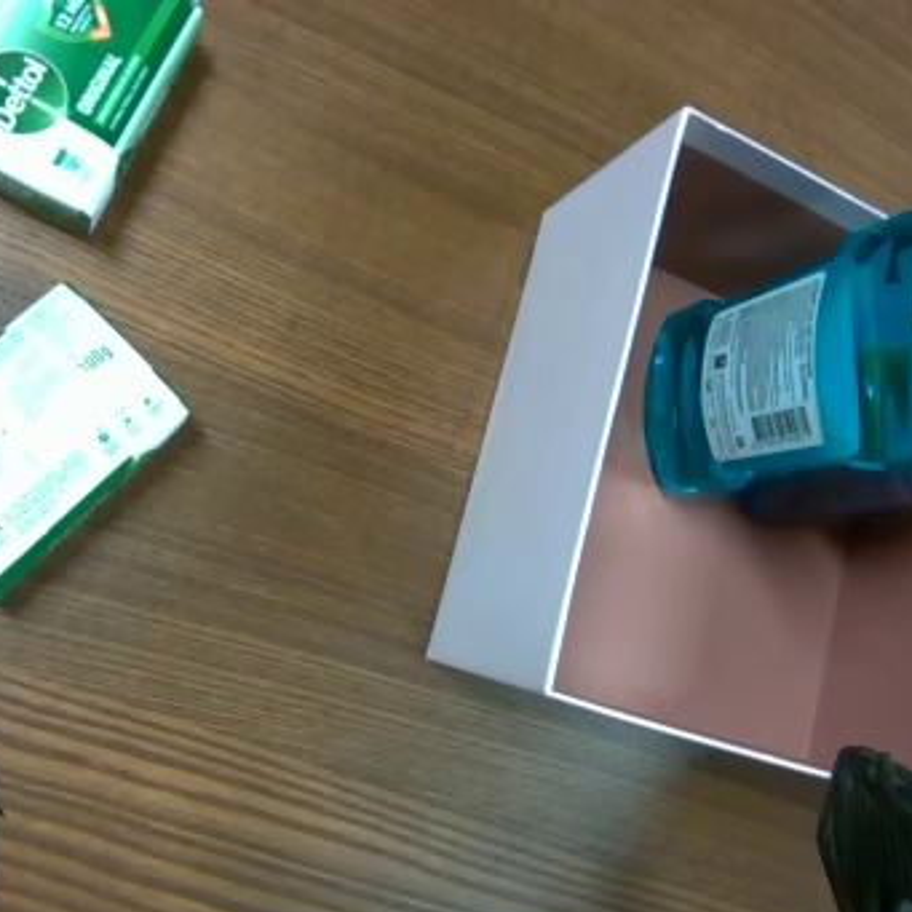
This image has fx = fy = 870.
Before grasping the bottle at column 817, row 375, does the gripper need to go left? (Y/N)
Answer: N
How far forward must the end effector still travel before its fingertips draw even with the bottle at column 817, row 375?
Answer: Roughly 0.191 m.
